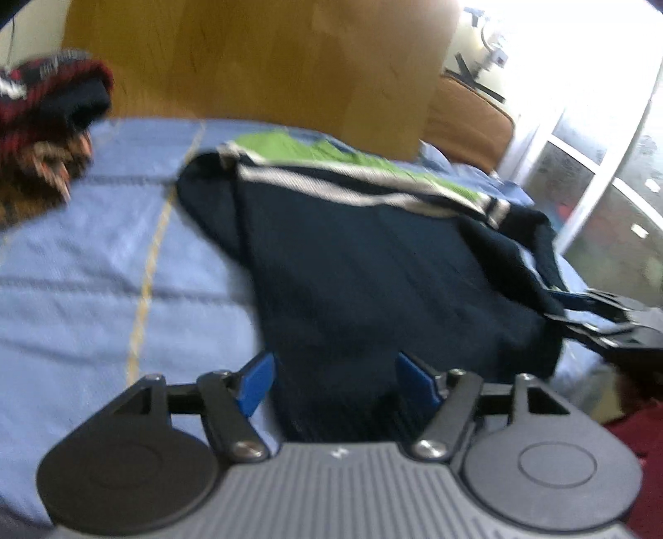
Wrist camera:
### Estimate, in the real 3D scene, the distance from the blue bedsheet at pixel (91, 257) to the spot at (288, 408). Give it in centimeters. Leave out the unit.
18.9

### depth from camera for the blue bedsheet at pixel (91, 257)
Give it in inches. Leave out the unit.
7.2

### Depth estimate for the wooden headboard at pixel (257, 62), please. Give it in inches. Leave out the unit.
16.4

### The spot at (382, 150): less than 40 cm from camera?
no

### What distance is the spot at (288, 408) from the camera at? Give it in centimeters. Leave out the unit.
15.3

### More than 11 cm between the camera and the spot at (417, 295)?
yes

